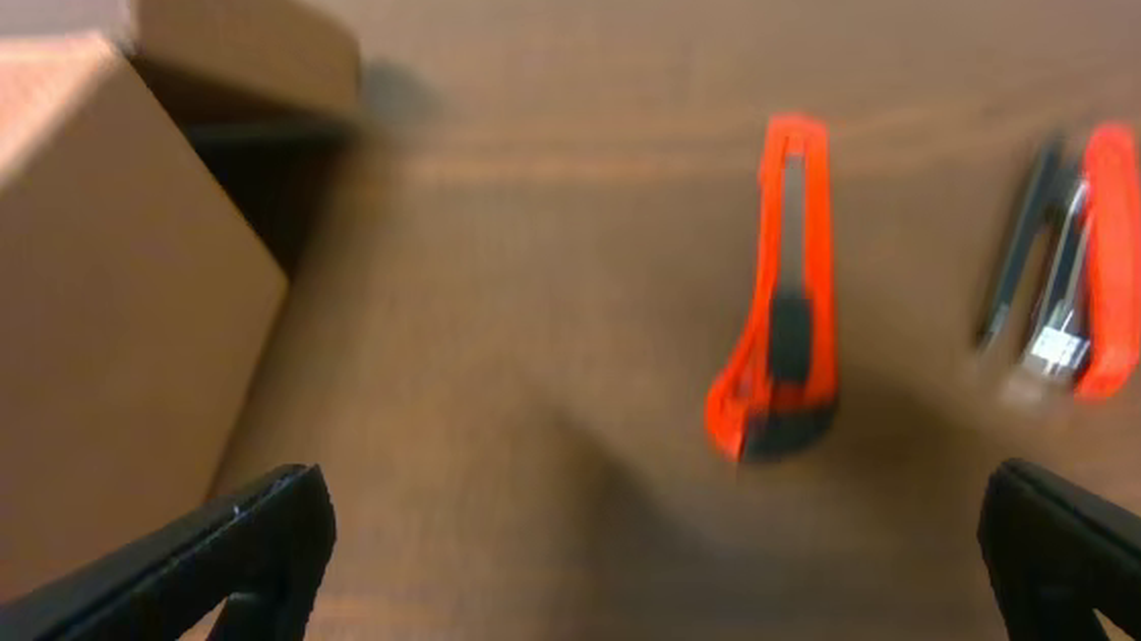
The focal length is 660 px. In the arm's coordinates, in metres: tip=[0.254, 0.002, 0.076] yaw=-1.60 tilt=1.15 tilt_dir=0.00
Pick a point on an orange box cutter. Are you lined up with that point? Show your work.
Orange box cutter: at (769, 403)
Where the gripper would land if it went straight down: below the image
Error right in the image ≈ 0.031 m
Error up in the image ≈ 0.064 m
Image right, in the arm's axes = (cos(yaw), sin(yaw)) = (cos(-1.60), sin(-1.60)) = (-0.029, -1.000)
Image up, in the arm's axes = (-sin(yaw), cos(yaw)) = (1.000, -0.029)
Move = error right * image right + error up * image up = 0.031 * (-0.029, -1.000) + 0.064 * (1.000, -0.029) = (0.063, -0.033) m
Target = tip + move = (0.254, 0.002) + (0.063, -0.033) = (0.317, -0.031) m
Length of the move = sqrt(0.063^2 + (-0.033)^2) = 0.071 m
Lined up (within 0.02 m)? 0.071 >= 0.02, so no
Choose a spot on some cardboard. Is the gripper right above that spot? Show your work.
Cardboard: at (143, 281)
Where the gripper would land if it went straight down: below the image
Error right in the image ≈ -0.135 m
Error up in the image ≈ 0.075 m
Image right, in the arm's axes = (cos(yaw), sin(yaw)) = (cos(-1.60), sin(-1.60)) = (-0.029, -1.000)
Image up, in the arm's axes = (-sin(yaw), cos(yaw)) = (1.000, -0.029)
Move = error right * image right + error up * image up = -0.135 * (-0.029, -1.000) + 0.075 * (1.000, -0.029) = (0.079, 0.133) m
Target = tip + move = (0.254, 0.002) + (0.079, 0.133) = (0.333, 0.135) m
Length of the move = sqrt(0.079^2 + 0.133^2) = 0.155 m
Lined up (within 0.02 m)? 0.155 >= 0.02, so no
